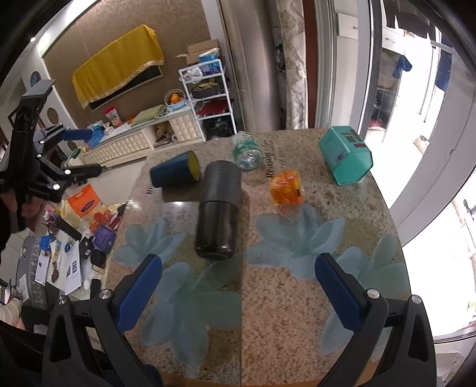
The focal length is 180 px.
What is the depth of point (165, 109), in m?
1.59
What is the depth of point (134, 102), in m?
1.56
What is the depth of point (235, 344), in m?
0.23
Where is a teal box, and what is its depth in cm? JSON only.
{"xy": [347, 156], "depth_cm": 29.3}
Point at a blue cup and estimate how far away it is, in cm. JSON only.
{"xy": [179, 171], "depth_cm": 39.4}
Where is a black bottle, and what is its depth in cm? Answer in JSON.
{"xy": [220, 200], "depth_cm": 30.4}
